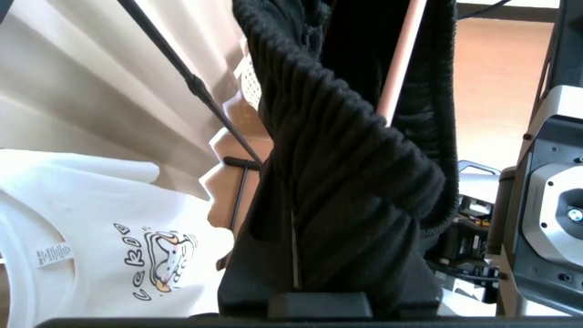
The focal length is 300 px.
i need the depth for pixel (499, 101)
Maybe 133.5 centimeters.
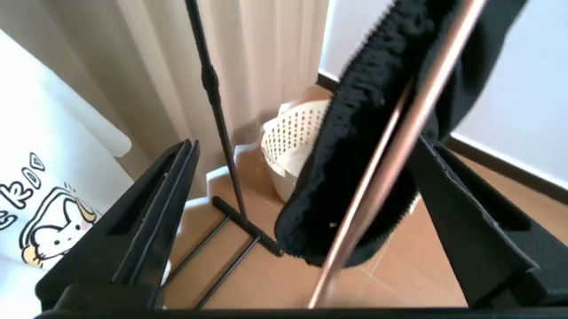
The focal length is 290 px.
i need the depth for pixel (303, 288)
Maybe 110.3 centimeters.
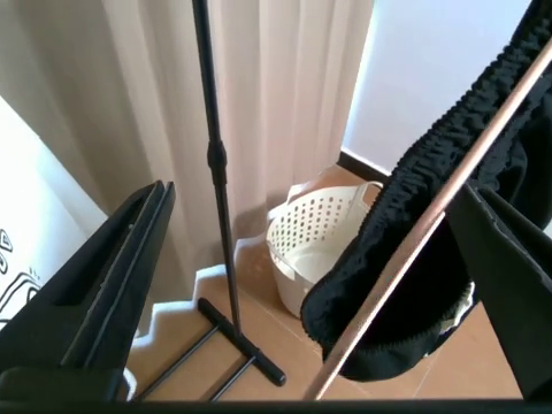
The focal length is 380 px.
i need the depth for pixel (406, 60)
Maybe 125.2 centimeters.
